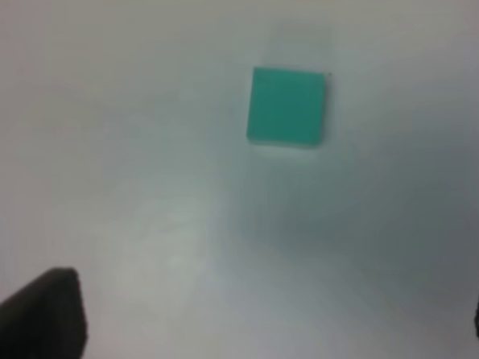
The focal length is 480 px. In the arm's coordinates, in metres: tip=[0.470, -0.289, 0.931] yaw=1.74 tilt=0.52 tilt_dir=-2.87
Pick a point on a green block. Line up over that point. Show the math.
Green block: at (286, 97)
Going straight down, the gripper lands at: (280, 253)
Offset right in the image ~ 0.005 m
Offset up in the image ~ 0.088 m
Image right, in the arm's axes = (cos(yaw), sin(yaw)) = (cos(1.74), sin(1.74)) = (-0.168, 0.986)
Image up, in the arm's axes = (-sin(yaw), cos(yaw)) = (-0.986, -0.168)
Move = offset right * image right + offset up * image up = 0.005 * (-0.168, 0.986) + 0.088 * (-0.986, -0.168) = (-0.088, -0.010) m
Target = tip + move = (0.470, -0.289) + (-0.088, -0.010) = (0.382, -0.299) m
Distance to move = sqrt((-0.088)**2 + (-0.010)**2) = 0.089 m
Lined up before the move (within 0.02 m)? 0.089 >= 0.02, so no
